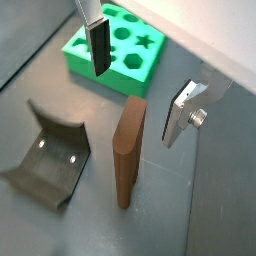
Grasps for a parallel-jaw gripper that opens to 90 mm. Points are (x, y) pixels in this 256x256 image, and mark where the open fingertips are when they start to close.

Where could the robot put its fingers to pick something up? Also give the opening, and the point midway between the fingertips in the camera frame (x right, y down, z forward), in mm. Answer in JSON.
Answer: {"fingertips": [[112, 135], [146, 149]], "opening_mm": 46, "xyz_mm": [5, 14, 196]}

